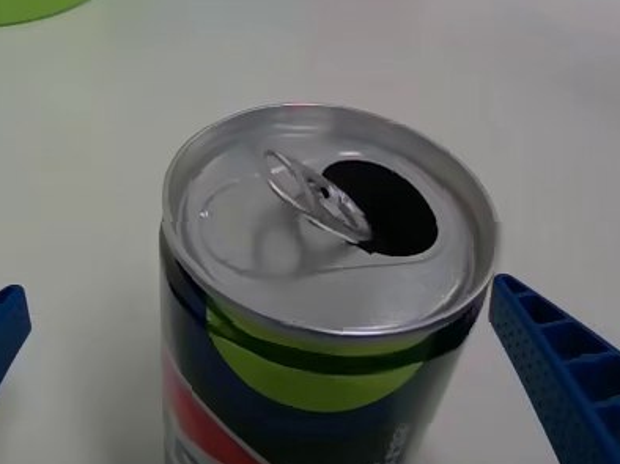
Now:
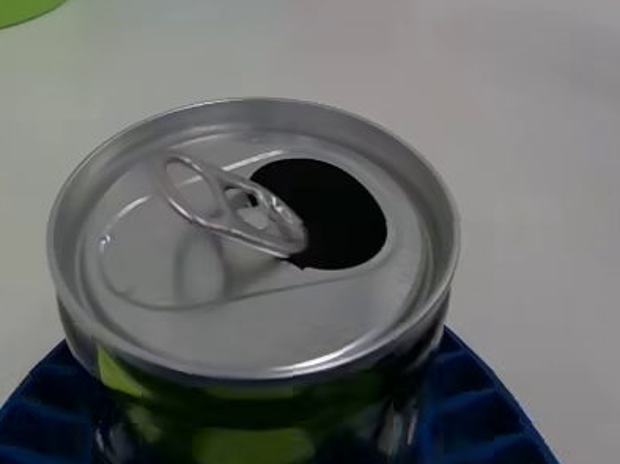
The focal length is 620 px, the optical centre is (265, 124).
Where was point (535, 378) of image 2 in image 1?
hidden
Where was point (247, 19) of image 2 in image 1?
[266, 20]
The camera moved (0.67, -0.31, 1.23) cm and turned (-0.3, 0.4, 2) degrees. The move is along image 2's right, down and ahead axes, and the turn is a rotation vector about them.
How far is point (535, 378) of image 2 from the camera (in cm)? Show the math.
Same point in image 1: hidden, so can't triangulate
Depth ≈ 17.6 cm
